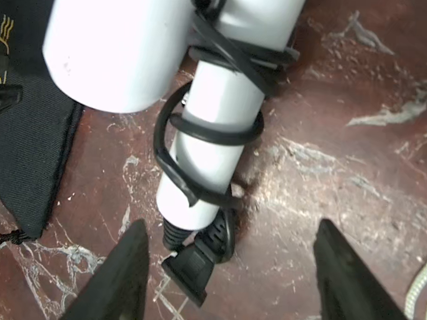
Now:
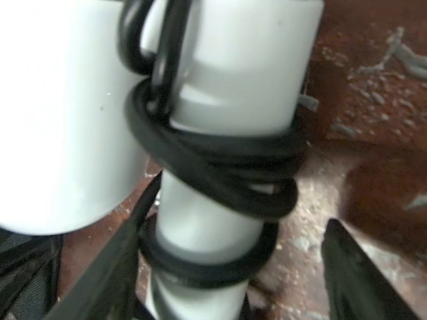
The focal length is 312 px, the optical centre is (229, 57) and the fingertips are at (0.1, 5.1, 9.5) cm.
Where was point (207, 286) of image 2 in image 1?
[220, 143]
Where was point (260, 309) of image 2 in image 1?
[237, 197]
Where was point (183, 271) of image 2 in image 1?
[204, 132]
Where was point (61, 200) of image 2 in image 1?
[125, 82]
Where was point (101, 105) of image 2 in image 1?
[165, 22]
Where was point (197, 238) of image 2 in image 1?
[217, 114]
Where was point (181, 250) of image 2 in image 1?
[204, 122]
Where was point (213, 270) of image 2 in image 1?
[224, 134]
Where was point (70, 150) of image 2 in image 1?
[143, 51]
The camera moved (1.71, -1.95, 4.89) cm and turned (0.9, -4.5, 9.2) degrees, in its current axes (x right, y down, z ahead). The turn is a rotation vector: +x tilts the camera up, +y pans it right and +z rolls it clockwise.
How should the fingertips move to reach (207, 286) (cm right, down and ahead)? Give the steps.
Match in image 1: (220, 143)
Lens distortion: small
Corrected for the turn = (220, 143) rotated by (-0.9, 4.5, -9.2) degrees = (259, 147)
Shift in y = 147 − 286 = -139 px
Pixels from centre = 147 − 57 = 90 px
Depth = (focal length × move down − pixels from centre × move ahead) / shift = (312 × (-1.95) − 90 × 4.89) / (-139) = (-608.4 − 440.1) / (-139) = -1048.5 / (-139) = 7.5 cm
Right of the camera ≈ -0.5 cm
Down from the camera ≈ 5.2 cm
Offset = (right, down, depth) − fingertips = (-0.5, 5.2, 7.5) − (0.1, 5.1, 9.5) = (-0.6, 0.1, -2.0) cm
Would closing now pinch that exact spot? yes
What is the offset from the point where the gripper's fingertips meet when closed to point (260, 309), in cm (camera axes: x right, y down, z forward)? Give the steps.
Match in image 1: (237, 197)
Lens distortion: small
Corrected for the turn = (237, 197) rotated by (-0.9, 4.5, -9.2) degrees = (285, 199)
Shift in y = 199 − 309 = -110 px
Pixels from centre = 199 − 57 = 142 px
Depth = (focal length × move down − pixels from centre × move ahead) / shift = (312 × (-1.95) − 142 × 4.89) / (-110) = (-608.4 − 694.38) / (-110) = -1302.78 / (-110) = 11.8 cm
Right of the camera ≈ 1.2 cm
Down from the camera ≈ 8.9 cm
Offset = (right, down, depth) − fingertips = (1.2, 8.9, 11.8) − (0.1, 5.1, 9.5) = (1.1, 3.8, 2.3) cm
Would closing now pinch that exact spot? no
